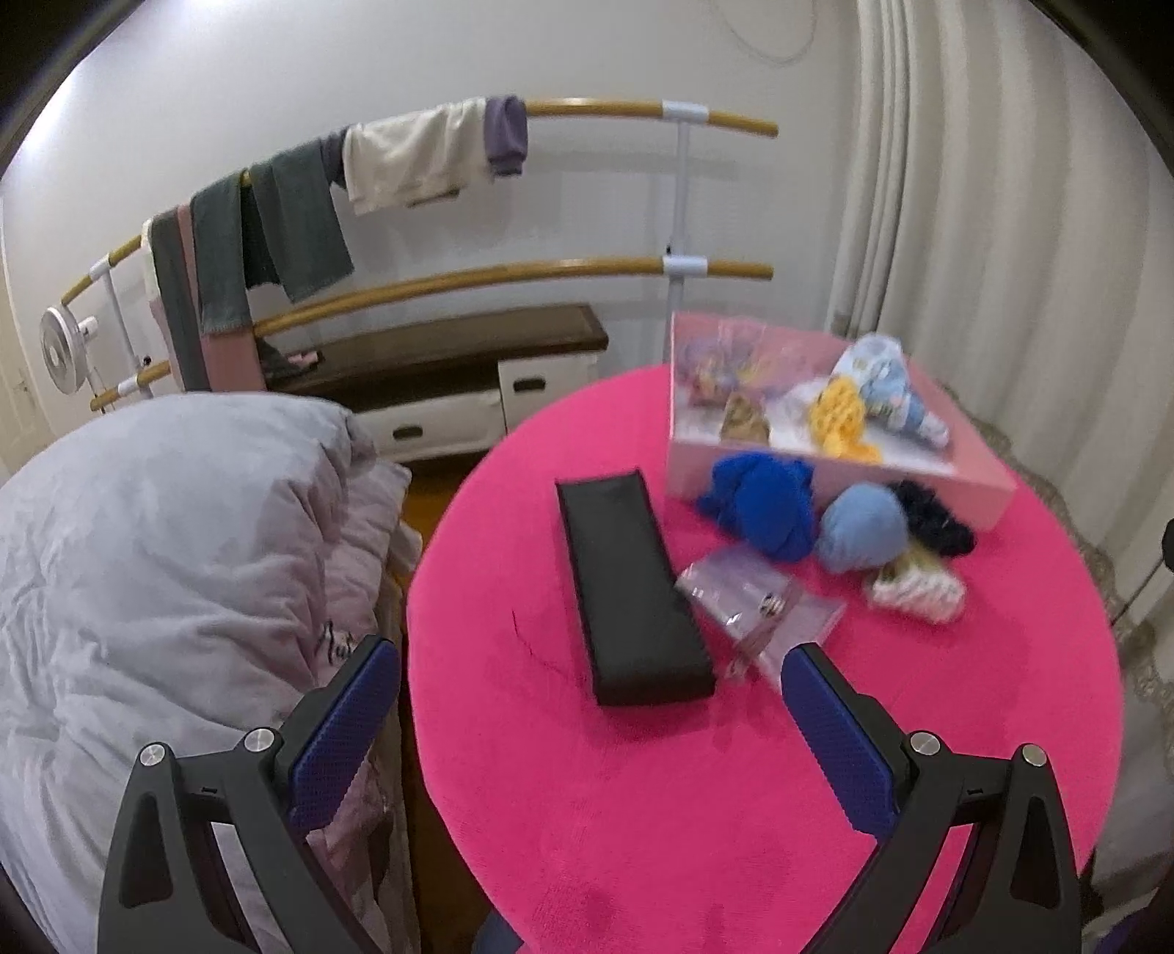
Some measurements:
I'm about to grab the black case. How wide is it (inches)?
In reality, the black case is 2.2 in wide.
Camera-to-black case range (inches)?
Measured from the camera, the black case is 8.9 in away.
